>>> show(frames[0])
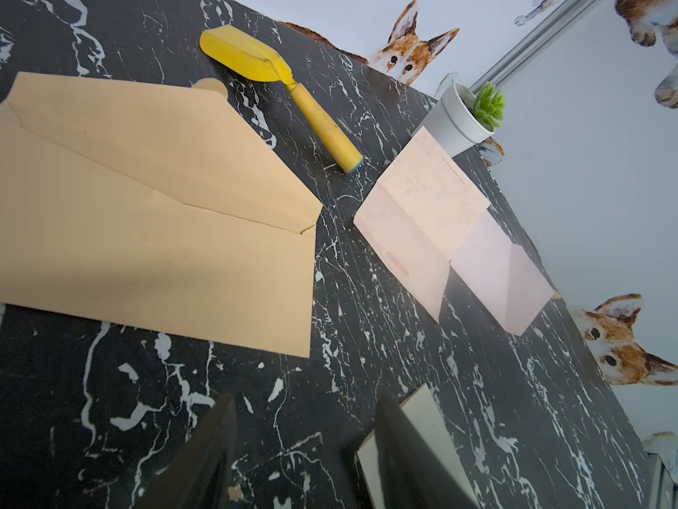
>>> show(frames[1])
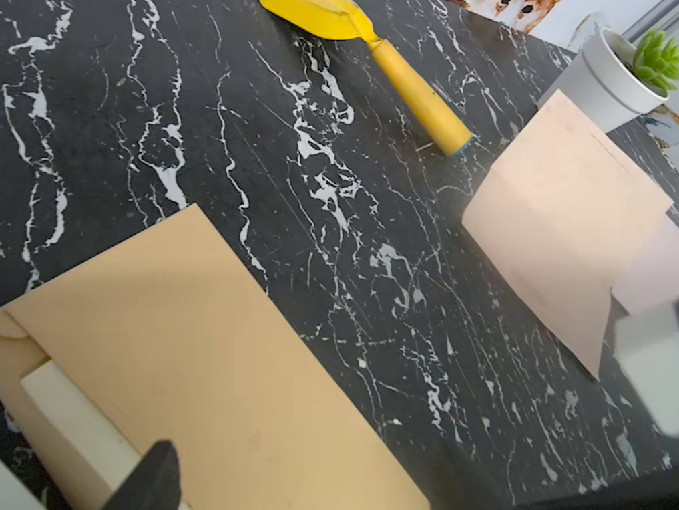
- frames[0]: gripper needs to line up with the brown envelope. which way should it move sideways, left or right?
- Left.
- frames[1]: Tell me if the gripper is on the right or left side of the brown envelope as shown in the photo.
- Right.
